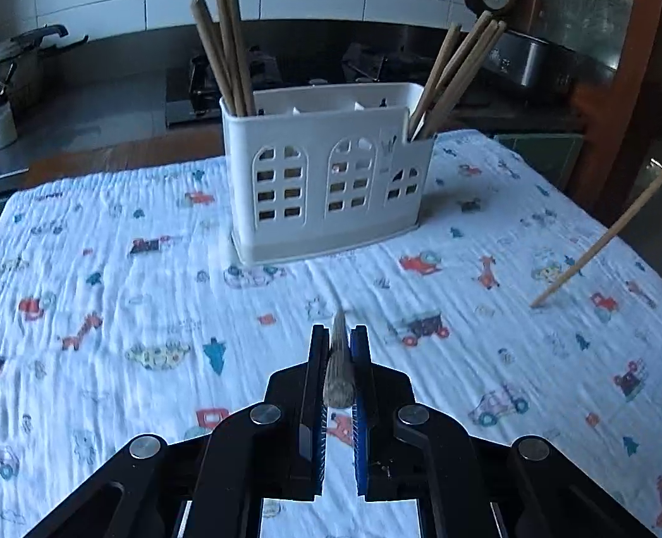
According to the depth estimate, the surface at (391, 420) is 84 mm from the camera.
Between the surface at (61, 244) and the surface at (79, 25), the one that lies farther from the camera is the surface at (79, 25).
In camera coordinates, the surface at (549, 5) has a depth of 948 mm.
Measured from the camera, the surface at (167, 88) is 766 mm away.
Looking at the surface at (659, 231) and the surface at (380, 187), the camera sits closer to the surface at (380, 187).
